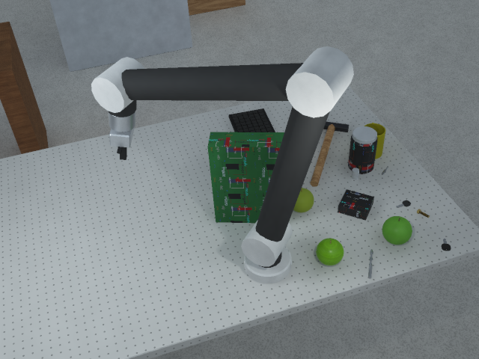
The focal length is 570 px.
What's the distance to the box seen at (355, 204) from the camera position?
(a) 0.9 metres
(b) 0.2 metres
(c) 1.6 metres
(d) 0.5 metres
(c)
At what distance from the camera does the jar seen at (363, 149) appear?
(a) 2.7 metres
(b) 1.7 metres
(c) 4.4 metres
(b)
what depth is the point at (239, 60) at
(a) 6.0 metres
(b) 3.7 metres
(b)
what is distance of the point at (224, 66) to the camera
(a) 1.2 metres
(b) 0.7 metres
(a)
